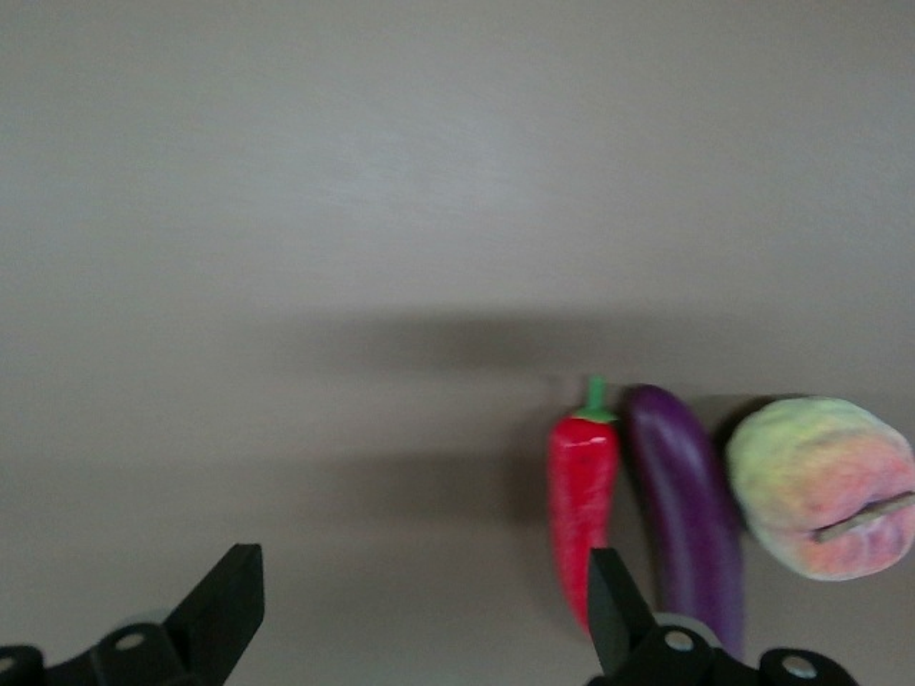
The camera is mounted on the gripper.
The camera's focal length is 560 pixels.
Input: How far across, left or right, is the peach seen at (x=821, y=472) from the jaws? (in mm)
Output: 160 mm right
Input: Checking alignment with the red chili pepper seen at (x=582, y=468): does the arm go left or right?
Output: Right
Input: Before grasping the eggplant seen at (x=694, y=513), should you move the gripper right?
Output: Yes
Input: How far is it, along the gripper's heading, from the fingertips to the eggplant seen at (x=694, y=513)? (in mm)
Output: 102 mm
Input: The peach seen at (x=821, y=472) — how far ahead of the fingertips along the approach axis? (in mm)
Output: 65 mm
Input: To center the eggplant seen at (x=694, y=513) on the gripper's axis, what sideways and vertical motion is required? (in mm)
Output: 123 mm right / 27 mm down
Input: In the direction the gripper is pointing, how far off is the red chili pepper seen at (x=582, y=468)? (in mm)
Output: 103 mm
